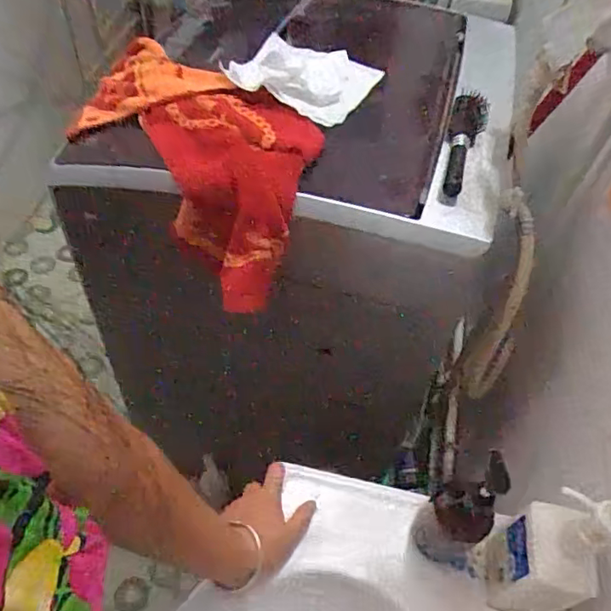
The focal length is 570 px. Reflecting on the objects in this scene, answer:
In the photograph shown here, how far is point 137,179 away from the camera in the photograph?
70.2 centimetres

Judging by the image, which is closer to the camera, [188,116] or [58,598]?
[58,598]

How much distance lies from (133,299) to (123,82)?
0.32 meters

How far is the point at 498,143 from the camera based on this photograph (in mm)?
728

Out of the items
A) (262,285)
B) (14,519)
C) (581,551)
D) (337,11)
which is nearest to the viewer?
(14,519)

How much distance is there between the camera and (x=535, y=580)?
0.55 m

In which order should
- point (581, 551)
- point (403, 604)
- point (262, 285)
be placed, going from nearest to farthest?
point (581, 551) → point (403, 604) → point (262, 285)

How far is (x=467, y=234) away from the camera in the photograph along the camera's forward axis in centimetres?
64.8

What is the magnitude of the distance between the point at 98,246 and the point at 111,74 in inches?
10.63

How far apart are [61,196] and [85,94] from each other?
199 mm

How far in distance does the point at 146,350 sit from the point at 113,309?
0.07 meters

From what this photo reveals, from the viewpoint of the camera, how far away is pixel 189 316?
75.2 centimetres

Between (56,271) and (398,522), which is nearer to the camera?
(398,522)

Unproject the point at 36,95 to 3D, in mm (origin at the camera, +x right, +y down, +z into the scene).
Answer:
(-362, -282, 760)

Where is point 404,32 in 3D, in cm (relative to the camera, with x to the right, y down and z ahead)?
(17.7, -48.8, 101.3)

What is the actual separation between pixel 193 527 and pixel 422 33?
2.937 ft

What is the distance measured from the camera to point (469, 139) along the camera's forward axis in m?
0.71

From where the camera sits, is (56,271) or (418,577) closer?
(418,577)

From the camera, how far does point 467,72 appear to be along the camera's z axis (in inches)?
40.46

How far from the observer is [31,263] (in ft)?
2.32

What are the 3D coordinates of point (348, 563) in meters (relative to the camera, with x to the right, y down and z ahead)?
(0.047, 0.285, 0.624)

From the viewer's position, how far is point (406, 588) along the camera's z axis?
0.61 metres

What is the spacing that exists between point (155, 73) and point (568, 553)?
75.4cm
